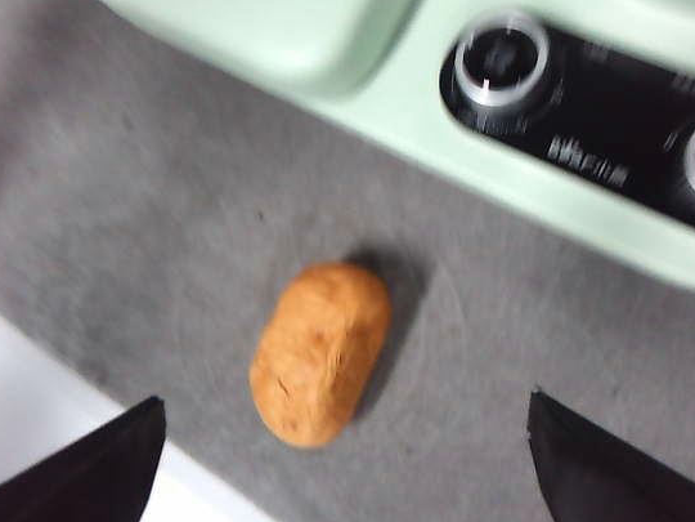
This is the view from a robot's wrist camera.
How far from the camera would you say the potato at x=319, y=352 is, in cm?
Estimated at 25.8cm.
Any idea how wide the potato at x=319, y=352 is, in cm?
About 5.7cm, judging by the image.
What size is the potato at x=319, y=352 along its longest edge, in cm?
It's 9.0cm long.
